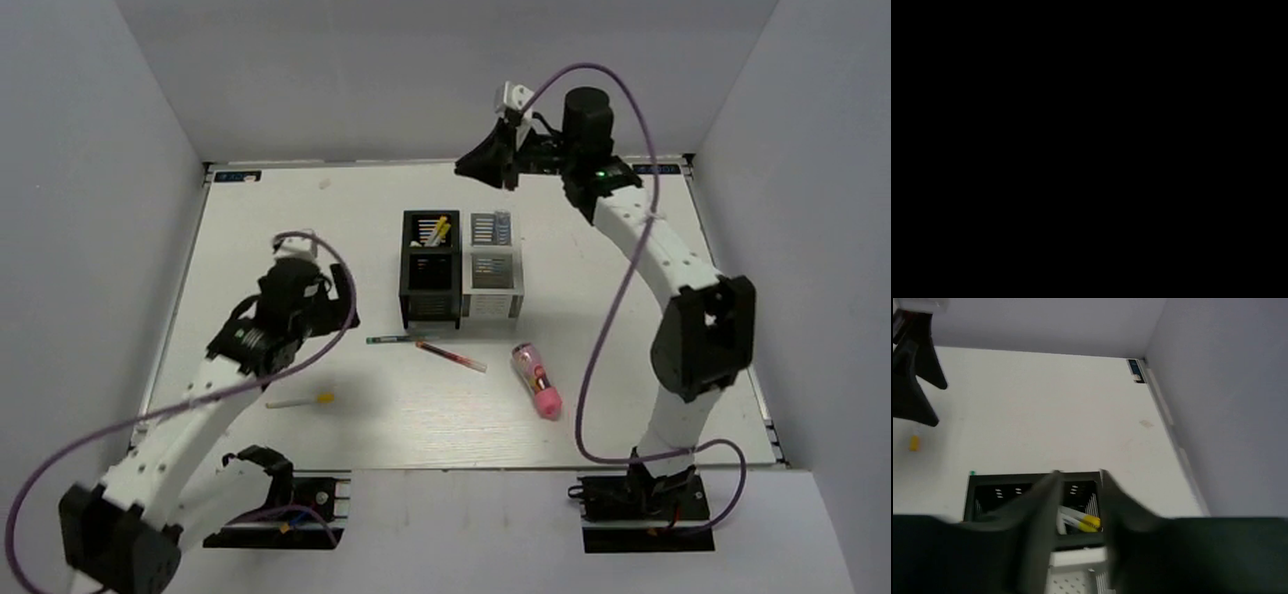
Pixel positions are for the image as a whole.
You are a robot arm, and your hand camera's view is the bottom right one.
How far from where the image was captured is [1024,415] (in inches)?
22.36

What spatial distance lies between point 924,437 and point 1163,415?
1.891 feet

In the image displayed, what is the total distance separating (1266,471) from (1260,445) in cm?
4.6

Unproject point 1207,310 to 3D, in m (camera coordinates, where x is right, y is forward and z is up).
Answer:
(0.259, 0.530, 0.308)

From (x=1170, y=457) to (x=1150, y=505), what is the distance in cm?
14.3

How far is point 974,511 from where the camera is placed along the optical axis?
31.3cm

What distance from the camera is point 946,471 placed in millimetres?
459

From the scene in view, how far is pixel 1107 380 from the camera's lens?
27.29 inches

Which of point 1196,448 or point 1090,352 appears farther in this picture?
point 1090,352

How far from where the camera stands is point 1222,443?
50.2 centimetres

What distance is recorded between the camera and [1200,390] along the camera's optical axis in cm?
56.2

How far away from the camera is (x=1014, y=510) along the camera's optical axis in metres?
0.085

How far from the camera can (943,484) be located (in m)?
0.444

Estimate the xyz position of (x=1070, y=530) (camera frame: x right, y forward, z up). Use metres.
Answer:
(-0.031, 0.370, -0.125)

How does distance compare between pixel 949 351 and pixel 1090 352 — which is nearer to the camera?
pixel 949 351

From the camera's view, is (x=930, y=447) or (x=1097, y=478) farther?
(x=930, y=447)

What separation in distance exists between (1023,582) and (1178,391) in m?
0.654
